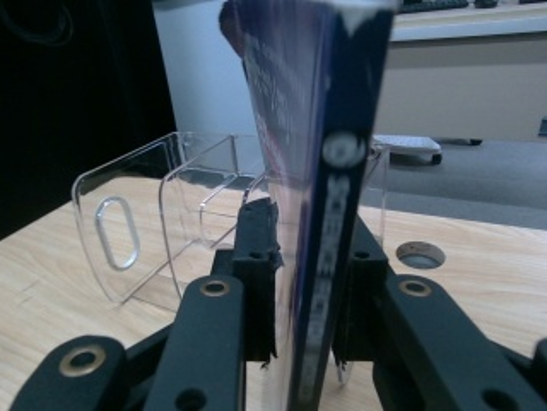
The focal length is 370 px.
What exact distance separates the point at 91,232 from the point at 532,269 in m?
0.42

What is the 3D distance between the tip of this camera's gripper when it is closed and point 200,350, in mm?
61

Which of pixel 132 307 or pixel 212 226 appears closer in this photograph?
pixel 132 307

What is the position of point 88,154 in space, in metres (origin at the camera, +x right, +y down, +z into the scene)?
(-0.799, -0.217, 1.572)

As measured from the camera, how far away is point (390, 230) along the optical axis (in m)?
0.45

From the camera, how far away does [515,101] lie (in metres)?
1.25

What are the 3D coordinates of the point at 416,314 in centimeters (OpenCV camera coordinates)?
(2.5, 1.9, 6.5)

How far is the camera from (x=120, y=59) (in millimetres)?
1473

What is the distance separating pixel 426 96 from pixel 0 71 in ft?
4.89

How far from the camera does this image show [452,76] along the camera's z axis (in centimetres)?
129.1

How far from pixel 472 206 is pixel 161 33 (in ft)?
5.03

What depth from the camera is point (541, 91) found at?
1202mm

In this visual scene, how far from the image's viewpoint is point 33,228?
1.798 ft

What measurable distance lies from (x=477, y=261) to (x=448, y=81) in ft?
3.64

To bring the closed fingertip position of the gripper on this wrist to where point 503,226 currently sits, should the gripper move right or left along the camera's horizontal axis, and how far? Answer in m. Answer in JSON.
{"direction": "right", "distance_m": 0.259}

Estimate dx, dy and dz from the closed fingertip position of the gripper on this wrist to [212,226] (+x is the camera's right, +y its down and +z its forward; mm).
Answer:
(-85, 22, 375)

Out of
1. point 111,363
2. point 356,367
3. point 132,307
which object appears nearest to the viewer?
point 111,363

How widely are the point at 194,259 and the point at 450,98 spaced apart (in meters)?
1.23

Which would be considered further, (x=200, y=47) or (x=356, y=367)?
(x=200, y=47)

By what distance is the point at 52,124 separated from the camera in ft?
4.64

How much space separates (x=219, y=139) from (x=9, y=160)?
4.163 ft

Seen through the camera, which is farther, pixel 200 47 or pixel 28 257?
pixel 200 47

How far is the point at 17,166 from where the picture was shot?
132.0cm

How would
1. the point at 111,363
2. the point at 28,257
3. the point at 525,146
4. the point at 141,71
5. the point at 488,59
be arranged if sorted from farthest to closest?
1. the point at 525,146
2. the point at 141,71
3. the point at 488,59
4. the point at 28,257
5. the point at 111,363

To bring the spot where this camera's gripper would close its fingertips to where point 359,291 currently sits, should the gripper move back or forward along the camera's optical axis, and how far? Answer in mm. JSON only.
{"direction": "back", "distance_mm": 35}

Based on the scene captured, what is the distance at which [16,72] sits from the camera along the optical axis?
127.2 cm

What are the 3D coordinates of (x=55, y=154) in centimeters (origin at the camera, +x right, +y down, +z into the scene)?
(-86.9, -20.1, 144.8)
